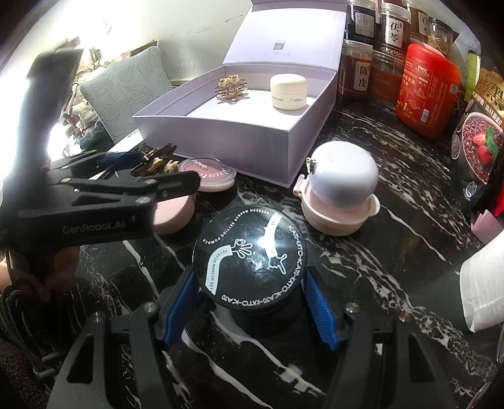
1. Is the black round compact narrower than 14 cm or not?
Yes
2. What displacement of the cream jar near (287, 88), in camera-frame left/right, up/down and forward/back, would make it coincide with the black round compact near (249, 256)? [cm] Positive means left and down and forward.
5.2, 19.9, -11.2
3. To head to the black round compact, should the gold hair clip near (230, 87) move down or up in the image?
down
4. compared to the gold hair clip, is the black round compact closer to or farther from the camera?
closer
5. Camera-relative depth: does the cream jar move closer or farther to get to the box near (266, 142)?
closer
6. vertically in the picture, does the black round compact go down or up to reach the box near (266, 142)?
up
